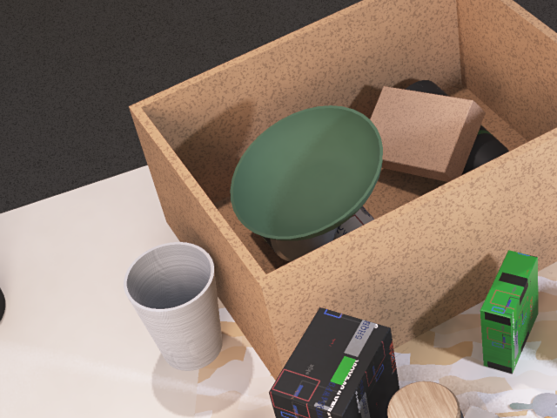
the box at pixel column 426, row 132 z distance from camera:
48.4 inches.
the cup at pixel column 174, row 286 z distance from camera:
45.9 inches.
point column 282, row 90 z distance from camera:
49.9 inches.
